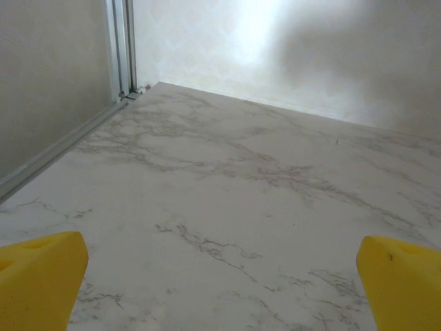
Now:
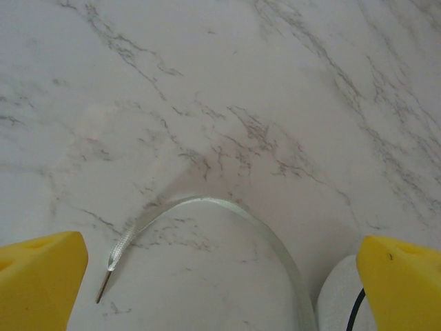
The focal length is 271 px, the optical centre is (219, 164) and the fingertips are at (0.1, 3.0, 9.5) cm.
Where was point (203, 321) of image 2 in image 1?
out of view
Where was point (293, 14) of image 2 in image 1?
[321, 182]
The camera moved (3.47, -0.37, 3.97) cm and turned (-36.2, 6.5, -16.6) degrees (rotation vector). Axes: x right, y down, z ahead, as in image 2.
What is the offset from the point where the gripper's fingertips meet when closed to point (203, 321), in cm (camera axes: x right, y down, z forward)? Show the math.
Same point in image 1: out of view, so can't triangulate
Depth ≈ 16.6 cm
Right of the camera = (x - centre x) × depth / focal length = (203 - 219) × 16.6 / 271 = -1.0 cm
Down from the camera = (y - centre y) × depth / focal length = (321 - 164) × 16.6 / 271 = 9.6 cm
From the fingertips = (right, down, depth) - fingertips = (-1.0, 9.6, 16.6) - (0.1, 3.0, 9.5) = (-1.1, 6.6, 7.1) cm
Between the fingers? no
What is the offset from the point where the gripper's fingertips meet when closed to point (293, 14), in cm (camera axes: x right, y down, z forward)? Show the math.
Same point in image 1: (321, 182)
Lens distortion: small
Corrected for the turn = (321, 182) rotated by (36.2, -6.5, 16.6) degrees = (315, 28)
Disparity in x = 315 - 293 = 22 px
Pixels from centre = 315 - 219 = 96 px
Depth = (focal length × move right - pixels from centre × move ahead) / disparity = (271 × 3.47 - 96 × 3.97) / 22 = (940.37 - 381.12) / 22 = 559.25 / 22 = 25.4 cm
Right of the camera ≈ 7.1 cm
Down from the camera ≈ -14.3 cm
From the fingertips = (right, down, depth) - fingertips = (7.1, -14.3, 25.4) - (0.1, 3.0, 9.5) = (7.0, -17.3, 15.9) cm
Between the fingers? no
